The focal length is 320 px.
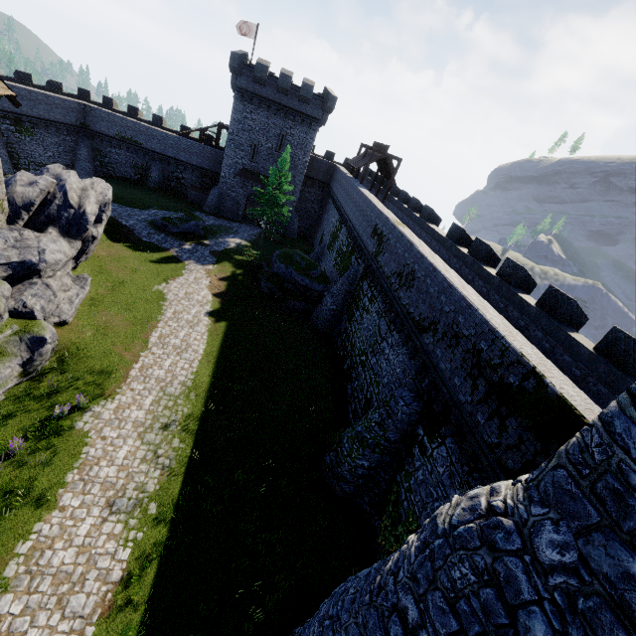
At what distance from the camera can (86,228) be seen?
18.3 metres

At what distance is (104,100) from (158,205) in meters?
18.0

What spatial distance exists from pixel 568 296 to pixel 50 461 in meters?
20.1

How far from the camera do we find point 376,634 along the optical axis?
5.85 metres

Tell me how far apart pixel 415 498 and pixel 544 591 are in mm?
8323

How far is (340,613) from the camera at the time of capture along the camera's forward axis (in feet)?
22.8

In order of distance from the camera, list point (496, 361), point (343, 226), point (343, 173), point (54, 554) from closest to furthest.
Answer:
point (496, 361) < point (54, 554) < point (343, 226) < point (343, 173)

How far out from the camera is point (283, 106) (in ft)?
118

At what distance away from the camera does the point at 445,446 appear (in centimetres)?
1077

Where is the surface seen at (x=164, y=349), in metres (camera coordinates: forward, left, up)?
(18.19, 8.78, -1.79)

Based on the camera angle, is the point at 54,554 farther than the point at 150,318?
No

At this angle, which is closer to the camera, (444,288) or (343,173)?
(444,288)

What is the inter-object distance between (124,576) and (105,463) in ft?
13.3

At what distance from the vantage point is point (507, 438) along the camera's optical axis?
26.5 ft

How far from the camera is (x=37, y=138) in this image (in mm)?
36344

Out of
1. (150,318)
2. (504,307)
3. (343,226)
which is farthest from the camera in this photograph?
(343,226)

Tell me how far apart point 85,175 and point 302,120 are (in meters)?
28.1

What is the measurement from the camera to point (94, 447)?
493 inches

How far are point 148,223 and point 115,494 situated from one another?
26325 millimetres

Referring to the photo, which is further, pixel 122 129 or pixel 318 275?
pixel 122 129

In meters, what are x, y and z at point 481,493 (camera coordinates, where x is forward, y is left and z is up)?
(5.17, -2.66, -2.85)

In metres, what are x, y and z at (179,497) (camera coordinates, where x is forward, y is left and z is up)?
(12.07, 5.26, -6.81)

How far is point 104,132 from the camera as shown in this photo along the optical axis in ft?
128
